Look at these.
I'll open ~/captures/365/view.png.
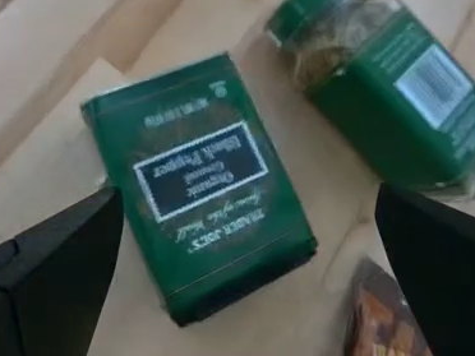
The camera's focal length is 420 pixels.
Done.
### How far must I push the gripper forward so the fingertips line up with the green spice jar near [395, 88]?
5.5 centimetres

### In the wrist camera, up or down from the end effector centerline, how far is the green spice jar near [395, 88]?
up by 1.7 centimetres

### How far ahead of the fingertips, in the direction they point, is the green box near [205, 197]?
2.8 centimetres

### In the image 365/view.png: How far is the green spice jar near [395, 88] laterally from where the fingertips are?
right by 5.8 centimetres

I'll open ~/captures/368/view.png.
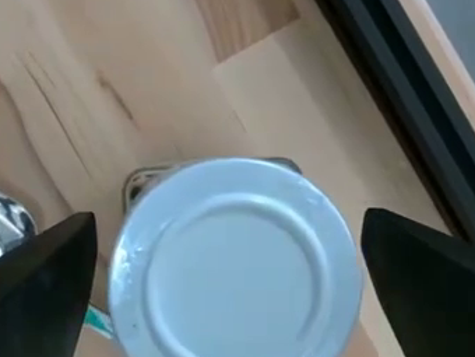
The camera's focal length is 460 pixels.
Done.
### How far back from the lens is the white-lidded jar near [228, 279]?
7.8 centimetres

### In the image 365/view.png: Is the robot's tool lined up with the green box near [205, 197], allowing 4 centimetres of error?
yes

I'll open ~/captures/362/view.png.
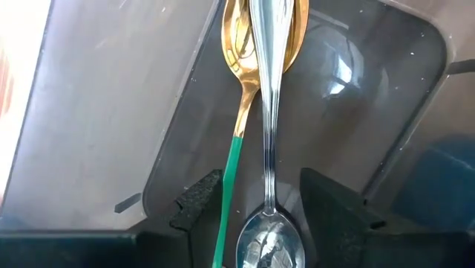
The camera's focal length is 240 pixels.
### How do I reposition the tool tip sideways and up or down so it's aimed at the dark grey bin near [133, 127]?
left by 8.0 centimetres, up by 0.7 centimetres

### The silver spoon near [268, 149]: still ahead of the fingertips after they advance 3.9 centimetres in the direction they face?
no

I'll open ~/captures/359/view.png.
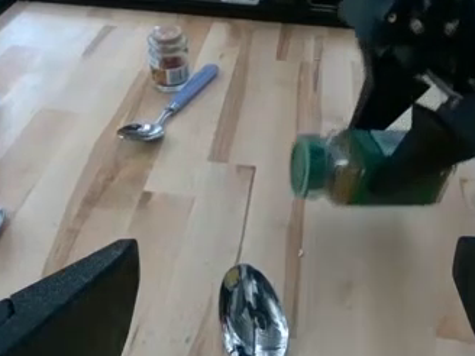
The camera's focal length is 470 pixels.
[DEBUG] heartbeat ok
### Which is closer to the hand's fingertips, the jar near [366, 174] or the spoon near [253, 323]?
the spoon

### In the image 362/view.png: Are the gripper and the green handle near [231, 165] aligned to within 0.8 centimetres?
no

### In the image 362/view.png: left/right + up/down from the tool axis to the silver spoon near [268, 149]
right by 0.6 centimetres, up by 0.2 centimetres

